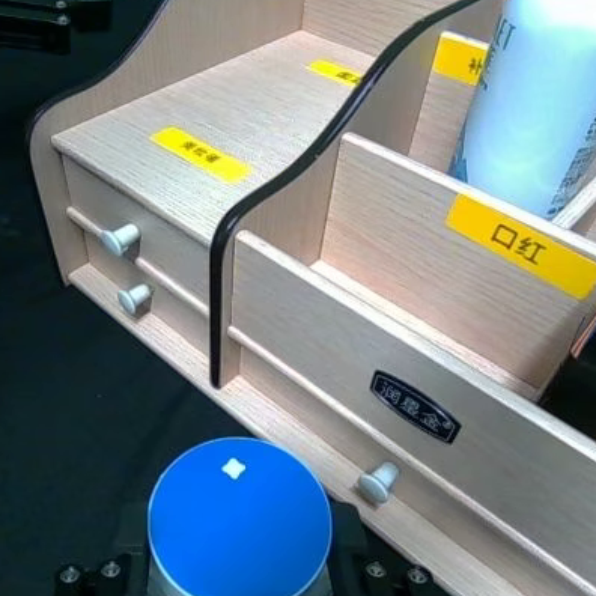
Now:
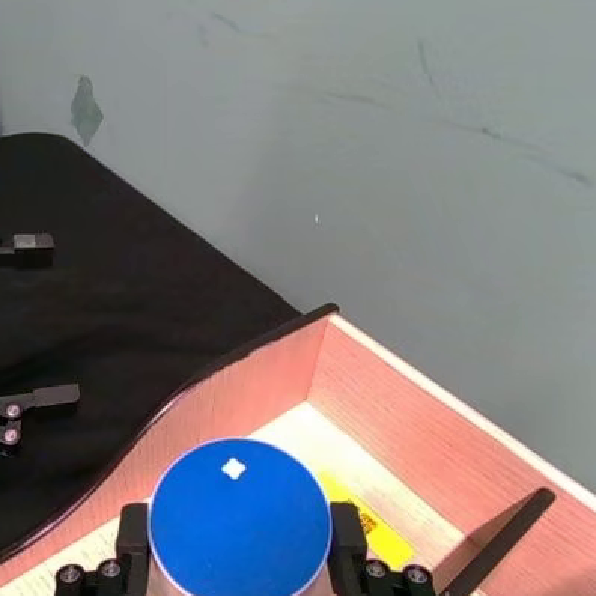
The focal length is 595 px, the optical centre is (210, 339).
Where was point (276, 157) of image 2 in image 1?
out of view
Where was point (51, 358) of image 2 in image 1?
hidden
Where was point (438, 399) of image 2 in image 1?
out of view
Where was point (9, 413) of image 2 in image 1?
[58, 5]
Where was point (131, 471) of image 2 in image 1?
[165, 36]
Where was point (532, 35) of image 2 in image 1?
out of view
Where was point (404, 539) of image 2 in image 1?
hidden
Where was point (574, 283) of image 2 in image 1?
out of view
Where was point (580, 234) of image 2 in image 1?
out of view
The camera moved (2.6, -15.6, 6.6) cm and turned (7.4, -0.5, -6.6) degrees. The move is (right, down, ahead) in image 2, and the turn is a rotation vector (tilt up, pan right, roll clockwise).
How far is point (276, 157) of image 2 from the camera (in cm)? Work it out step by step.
Match in image 1: out of view, so can't triangulate
Depth ≈ 44.8 cm
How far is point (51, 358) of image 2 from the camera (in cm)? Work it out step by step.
Match in image 1: hidden, so can't triangulate
Depth ≈ 41.9 cm
